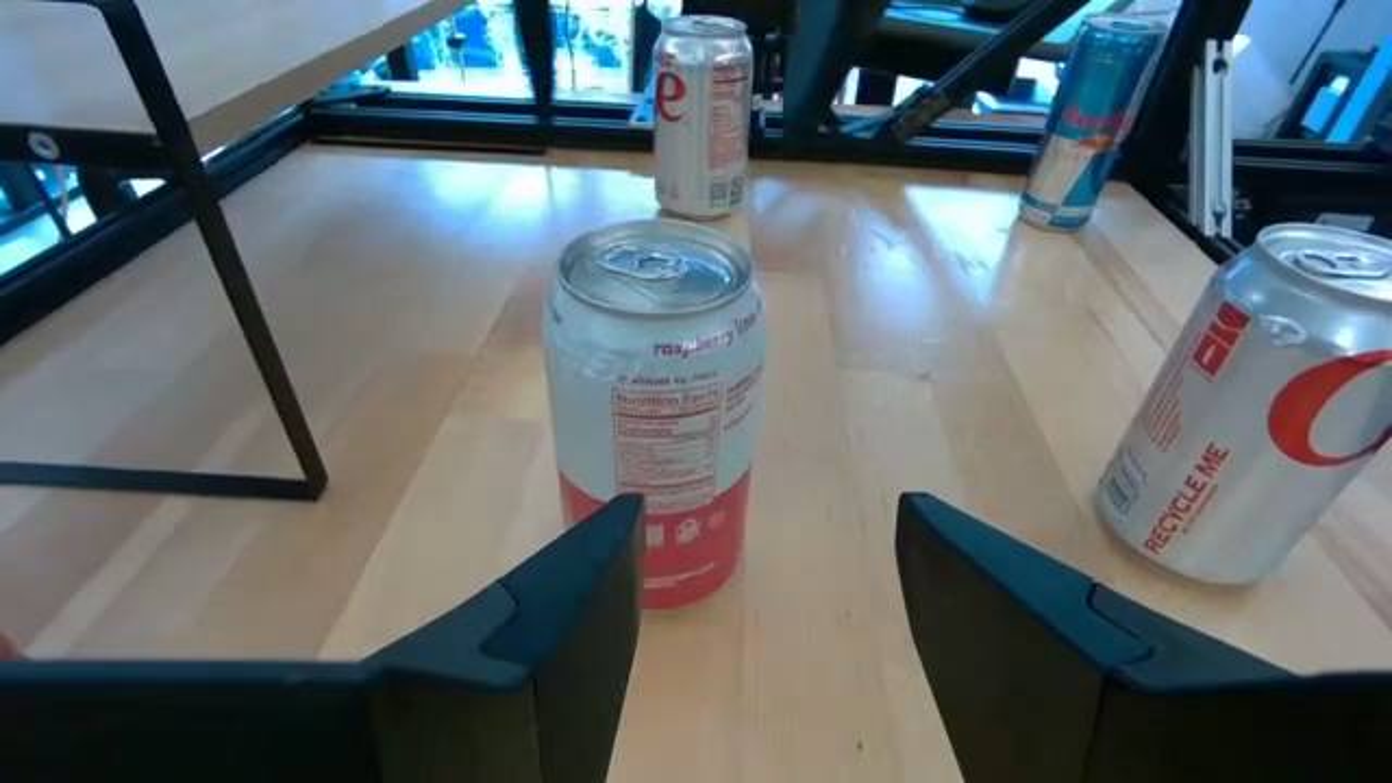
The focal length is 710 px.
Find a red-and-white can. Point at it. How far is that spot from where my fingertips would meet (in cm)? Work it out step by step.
Where the fingertips would meet: pixel (767, 522), depth ≈ 11.0 cm
Red-and-white can: pixel (703, 53), depth ≈ 43.1 cm
Ahead = object depth − fingertip depth = 43.1 − 11.0 = 32.1 cm
Right of the fingertips ≈ -0.9 cm
Down from the fingertips ≈ -23.2 cm
Straight-line distance = √(ahead² + right² + down²) = √(32.1² + (-0.9)² + (-23.2)²) = 39.6 cm
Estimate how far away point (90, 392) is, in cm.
32.7
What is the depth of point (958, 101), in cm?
57.2
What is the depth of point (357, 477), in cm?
29.3
